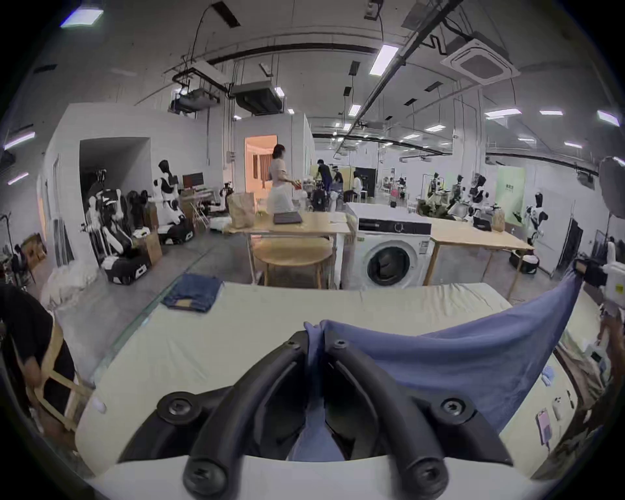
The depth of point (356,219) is 1.24 meters.
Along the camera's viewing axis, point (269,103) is 4.03 meters out.
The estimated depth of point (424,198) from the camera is 5.96 meters.
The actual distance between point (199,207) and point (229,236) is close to 1.21 meters.
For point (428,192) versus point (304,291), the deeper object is point (428,192).
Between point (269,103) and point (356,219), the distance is 5.02 meters.
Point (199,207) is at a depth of 3.58 meters.
